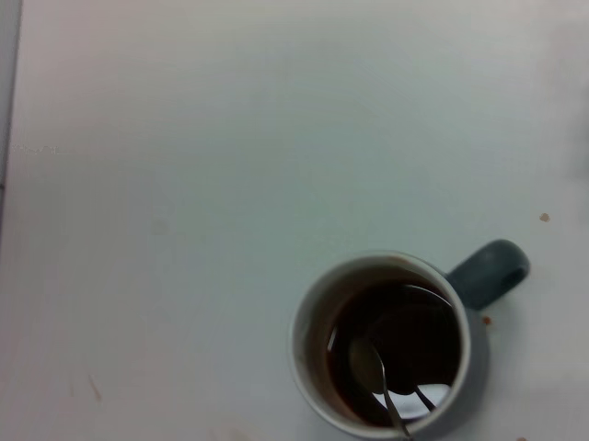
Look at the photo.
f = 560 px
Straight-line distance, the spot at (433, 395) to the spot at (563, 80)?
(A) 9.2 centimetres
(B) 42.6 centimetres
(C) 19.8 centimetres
C
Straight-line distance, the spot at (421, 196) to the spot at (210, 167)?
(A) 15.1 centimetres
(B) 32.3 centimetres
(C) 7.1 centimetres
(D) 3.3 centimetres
A
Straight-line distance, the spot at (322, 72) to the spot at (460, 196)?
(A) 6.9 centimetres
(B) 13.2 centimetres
B
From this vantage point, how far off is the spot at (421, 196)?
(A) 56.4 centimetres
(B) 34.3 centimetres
B
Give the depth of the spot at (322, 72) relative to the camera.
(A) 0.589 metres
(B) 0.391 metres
B
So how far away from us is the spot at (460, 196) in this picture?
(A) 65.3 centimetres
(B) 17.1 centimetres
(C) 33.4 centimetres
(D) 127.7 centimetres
C
